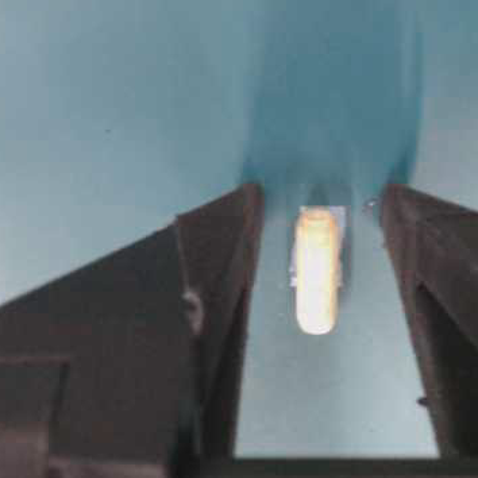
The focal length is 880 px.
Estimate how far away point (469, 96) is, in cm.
15.7
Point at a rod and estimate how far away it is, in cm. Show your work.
Position in the image: (317, 270)
Edges: (314, 334), (318, 206)
Span in the image = √((318 − 314)² + (334 − 206)²) = 128 px
Actual span ≈ 2.4 cm
Distance = focal length × actual span ÷ span in the image = 880 × 2.4 ÷ 128 = 16.5 cm
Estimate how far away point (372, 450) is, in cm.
18.0
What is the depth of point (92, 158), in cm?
15.8
